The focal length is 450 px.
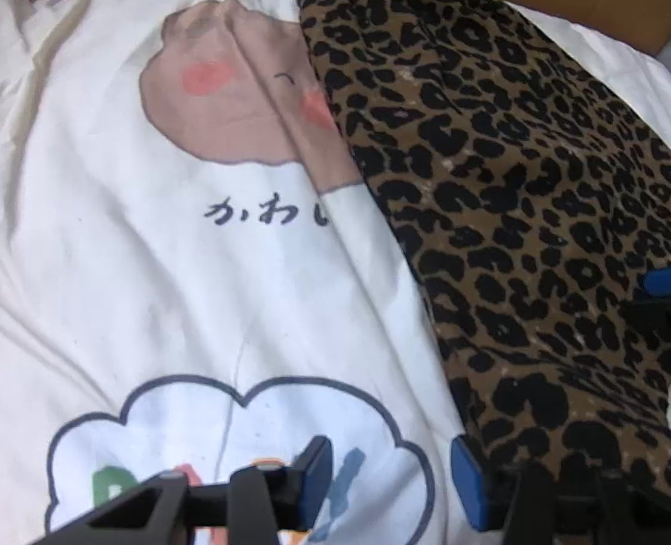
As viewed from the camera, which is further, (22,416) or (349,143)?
(349,143)

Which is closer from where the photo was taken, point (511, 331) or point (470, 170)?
point (511, 331)

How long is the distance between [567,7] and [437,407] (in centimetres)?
48.8

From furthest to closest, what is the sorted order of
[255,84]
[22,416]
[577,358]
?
[255,84], [577,358], [22,416]

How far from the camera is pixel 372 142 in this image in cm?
22.7

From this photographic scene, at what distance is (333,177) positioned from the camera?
230 millimetres

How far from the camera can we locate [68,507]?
0.470 ft

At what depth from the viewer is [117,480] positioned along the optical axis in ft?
0.500

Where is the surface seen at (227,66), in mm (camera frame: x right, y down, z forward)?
(-69, -131, 255)

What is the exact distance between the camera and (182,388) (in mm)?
175

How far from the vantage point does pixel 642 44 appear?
39.0 centimetres

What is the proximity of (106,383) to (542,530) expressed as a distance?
175mm

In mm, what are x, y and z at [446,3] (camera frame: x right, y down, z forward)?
(70, -195, 269)

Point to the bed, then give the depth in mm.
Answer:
(122, 277), 193 mm

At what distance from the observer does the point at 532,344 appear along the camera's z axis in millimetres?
192

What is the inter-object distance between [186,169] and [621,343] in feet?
0.822

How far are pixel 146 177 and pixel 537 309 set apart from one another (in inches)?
8.28

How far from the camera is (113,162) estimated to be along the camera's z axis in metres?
0.222
